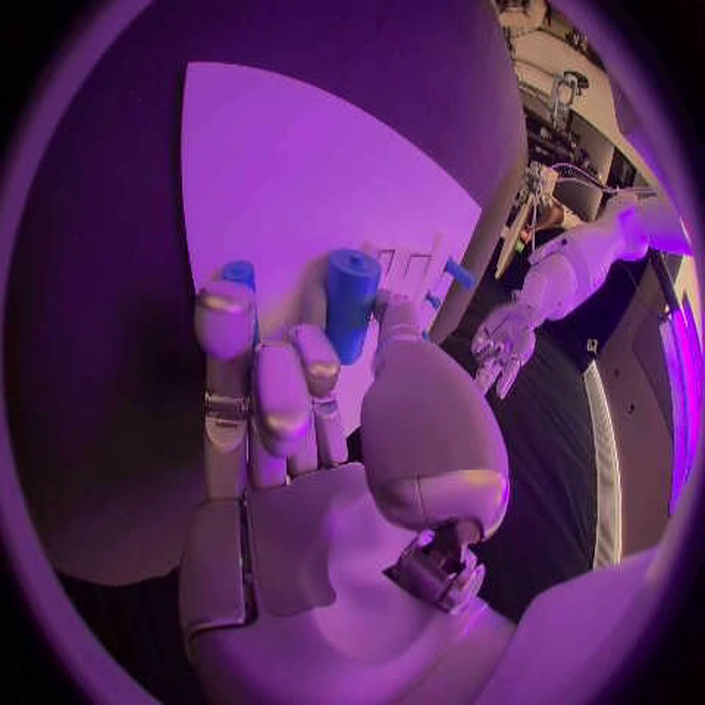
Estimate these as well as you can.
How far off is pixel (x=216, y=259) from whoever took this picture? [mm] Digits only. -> 75
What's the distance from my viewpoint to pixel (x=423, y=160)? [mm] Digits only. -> 125
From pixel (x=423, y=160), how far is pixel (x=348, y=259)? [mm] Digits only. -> 99
